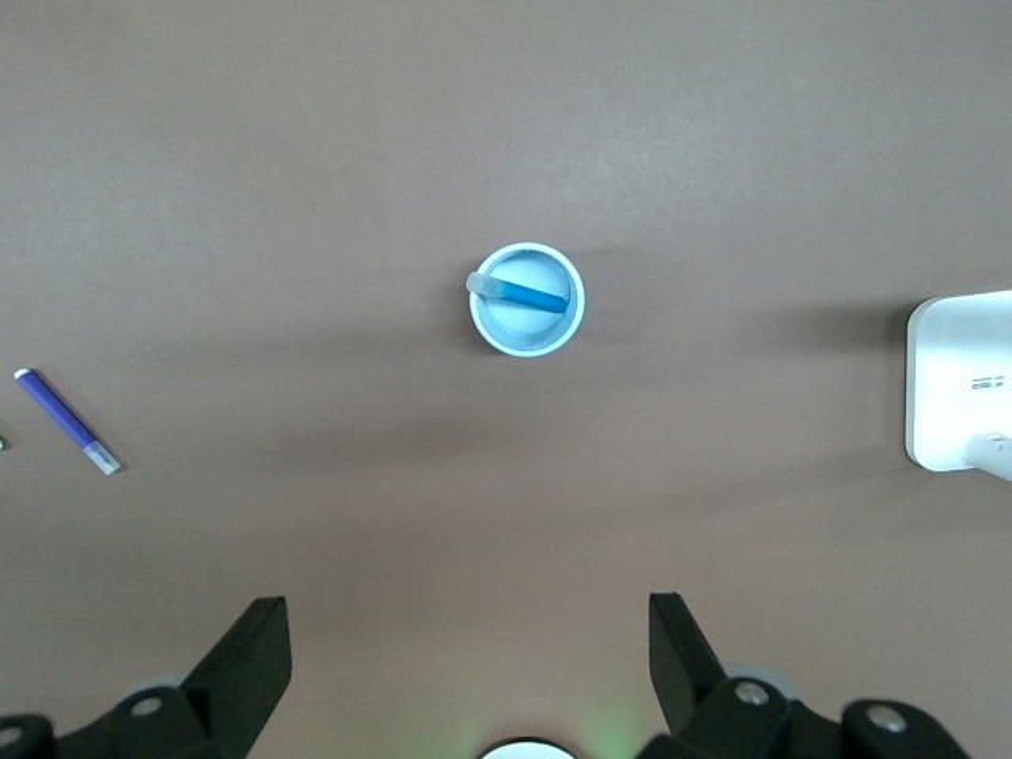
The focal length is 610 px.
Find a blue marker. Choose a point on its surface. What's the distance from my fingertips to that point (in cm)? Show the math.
Where the fingertips would meet: at (469, 604), depth ≈ 16.4 cm
Blue marker: at (29, 380), depth ≈ 59.9 cm
Forward = object depth − fingertip depth = 59.9 − 16.4 = 43.5 cm
Right of the fingertips ≈ -46.4 cm
Down from the fingertips ≈ -6.1 cm
Straight-line distance = √(forward² + right² + down²) = √(43.5² + (-46.4)² + (-6.1)²) = 63.9 cm
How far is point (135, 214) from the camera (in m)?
0.570
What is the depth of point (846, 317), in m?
0.571
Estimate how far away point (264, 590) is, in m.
0.659
